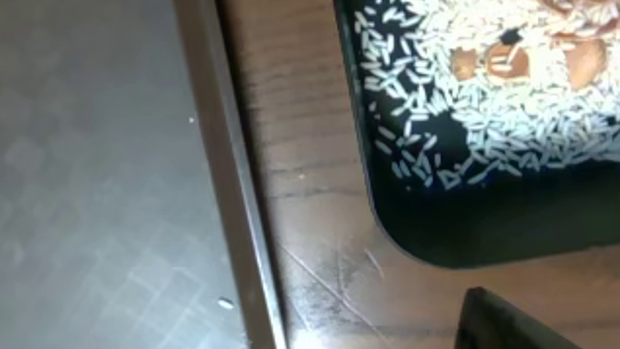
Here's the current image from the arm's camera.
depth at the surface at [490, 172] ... 230 millimeters.
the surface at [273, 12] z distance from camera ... 211 millimeters.
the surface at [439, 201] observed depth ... 229 millimeters.
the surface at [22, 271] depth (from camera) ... 228 millimeters.
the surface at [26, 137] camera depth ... 214 millimeters.
